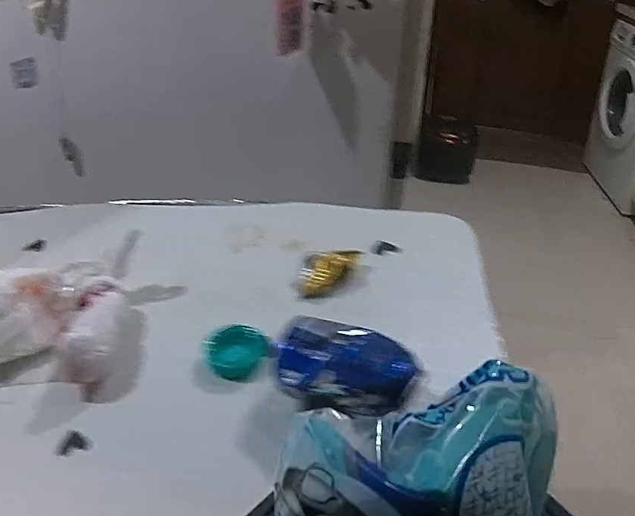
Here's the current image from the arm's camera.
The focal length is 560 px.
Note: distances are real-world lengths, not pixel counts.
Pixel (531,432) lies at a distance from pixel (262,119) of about 87 centimeters.
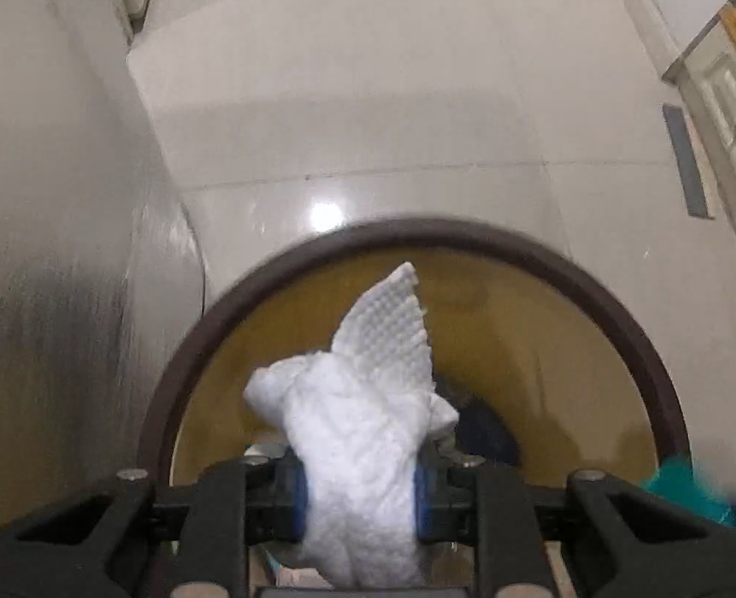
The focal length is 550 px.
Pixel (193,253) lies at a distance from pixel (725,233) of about 94 centimeters.
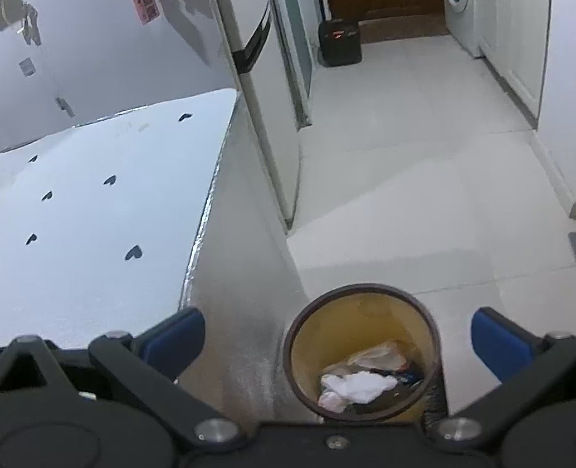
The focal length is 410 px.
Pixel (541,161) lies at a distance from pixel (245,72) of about 121 centimeters.
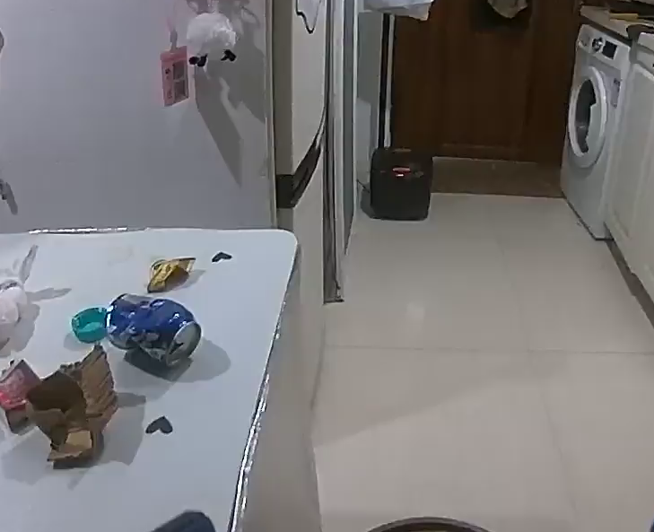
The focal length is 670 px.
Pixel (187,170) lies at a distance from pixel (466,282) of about 133 centimeters.
